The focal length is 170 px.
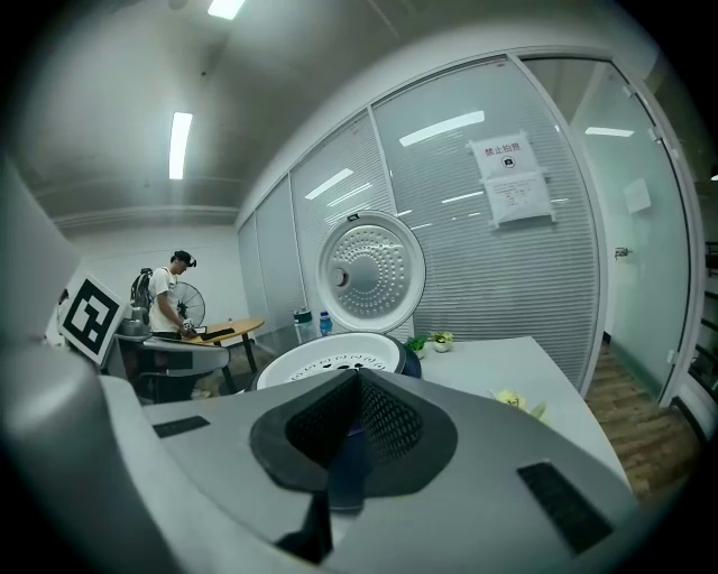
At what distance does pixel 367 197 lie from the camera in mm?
1089

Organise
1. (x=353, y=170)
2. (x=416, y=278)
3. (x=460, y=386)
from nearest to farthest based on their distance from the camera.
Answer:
(x=416, y=278)
(x=460, y=386)
(x=353, y=170)

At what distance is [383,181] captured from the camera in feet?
3.27

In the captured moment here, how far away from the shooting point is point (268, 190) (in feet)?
6.19

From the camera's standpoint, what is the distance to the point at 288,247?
1.76 metres

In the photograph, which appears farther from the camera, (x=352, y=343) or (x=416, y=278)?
(x=352, y=343)

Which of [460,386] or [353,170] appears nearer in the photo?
[460,386]

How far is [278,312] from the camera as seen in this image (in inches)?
84.49

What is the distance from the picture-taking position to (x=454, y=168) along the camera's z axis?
0.73 meters

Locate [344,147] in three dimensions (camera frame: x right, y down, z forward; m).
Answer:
(-0.090, -1.110, 1.127)

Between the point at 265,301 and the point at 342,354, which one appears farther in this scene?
the point at 265,301

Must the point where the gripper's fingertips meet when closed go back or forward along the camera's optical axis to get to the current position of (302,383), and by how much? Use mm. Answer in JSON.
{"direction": "back", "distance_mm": 25}

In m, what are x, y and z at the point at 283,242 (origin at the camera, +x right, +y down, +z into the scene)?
(-0.842, -0.497, 1.826)

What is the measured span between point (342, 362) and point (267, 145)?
288.5cm

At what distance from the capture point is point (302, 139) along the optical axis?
4.585ft

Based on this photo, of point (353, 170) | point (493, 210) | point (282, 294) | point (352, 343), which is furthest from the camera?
point (282, 294)

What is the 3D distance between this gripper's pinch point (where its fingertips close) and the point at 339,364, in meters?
0.23

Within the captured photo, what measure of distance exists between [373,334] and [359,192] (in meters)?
1.11

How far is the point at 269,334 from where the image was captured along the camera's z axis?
2509 millimetres

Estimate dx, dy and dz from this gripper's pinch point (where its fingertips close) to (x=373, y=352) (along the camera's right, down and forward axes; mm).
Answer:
(39, 74, 200)

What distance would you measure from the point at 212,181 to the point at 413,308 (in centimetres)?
363.3

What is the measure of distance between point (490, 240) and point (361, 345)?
836 mm

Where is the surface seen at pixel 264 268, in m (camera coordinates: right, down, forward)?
(-1.322, -0.248, 2.243)

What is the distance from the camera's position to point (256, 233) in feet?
7.50

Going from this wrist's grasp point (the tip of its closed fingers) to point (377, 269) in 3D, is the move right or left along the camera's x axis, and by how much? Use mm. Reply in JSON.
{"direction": "right", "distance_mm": 52}

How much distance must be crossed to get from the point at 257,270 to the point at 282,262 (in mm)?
858

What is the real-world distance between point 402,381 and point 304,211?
1713 mm
